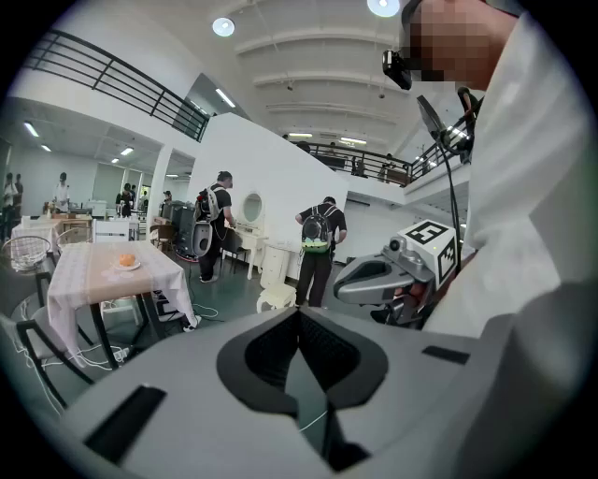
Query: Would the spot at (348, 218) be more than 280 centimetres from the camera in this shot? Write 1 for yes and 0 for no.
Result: 1
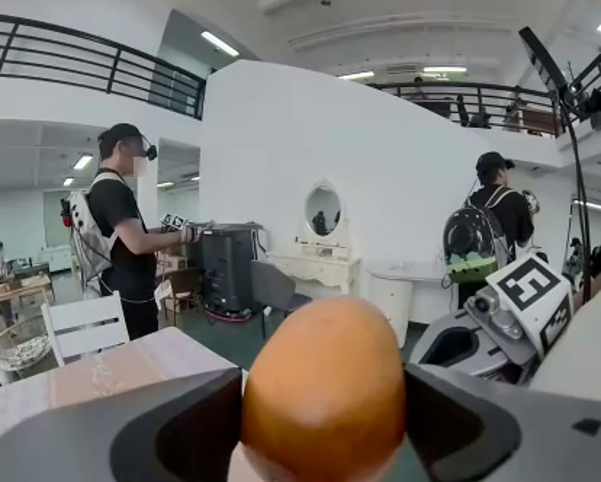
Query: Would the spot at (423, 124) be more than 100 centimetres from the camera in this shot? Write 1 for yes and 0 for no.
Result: 1
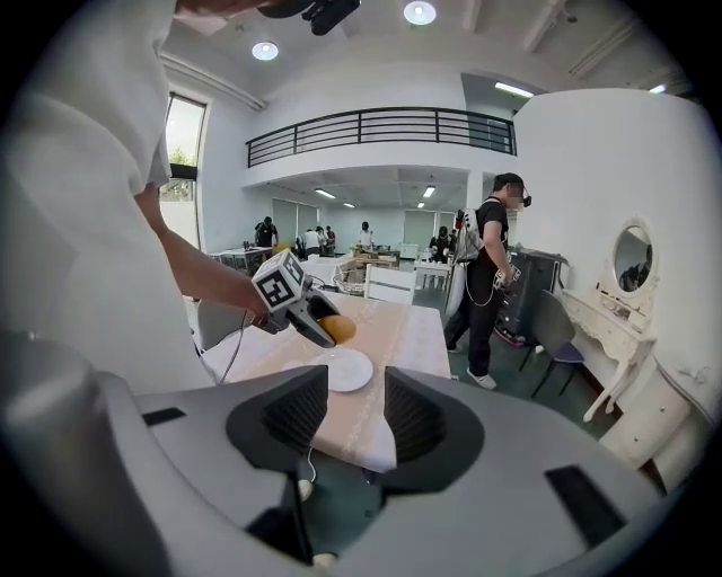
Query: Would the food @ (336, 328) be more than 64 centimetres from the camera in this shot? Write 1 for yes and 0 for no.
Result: 0
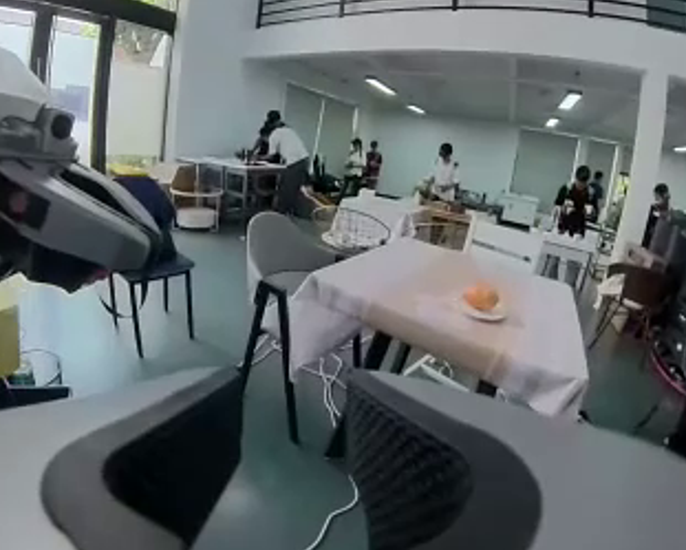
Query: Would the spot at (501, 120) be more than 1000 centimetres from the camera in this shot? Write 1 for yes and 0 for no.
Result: 0
